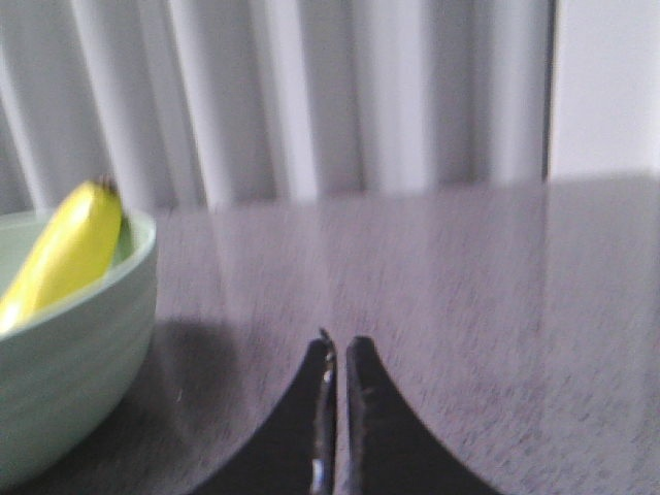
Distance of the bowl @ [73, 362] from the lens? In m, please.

0.210 metres.

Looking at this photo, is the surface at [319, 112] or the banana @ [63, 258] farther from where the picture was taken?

The surface at [319, 112].

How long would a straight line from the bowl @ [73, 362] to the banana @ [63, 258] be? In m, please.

0.099 metres.

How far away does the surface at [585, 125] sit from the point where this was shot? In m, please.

0.606 metres.

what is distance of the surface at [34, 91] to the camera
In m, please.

0.689 metres.

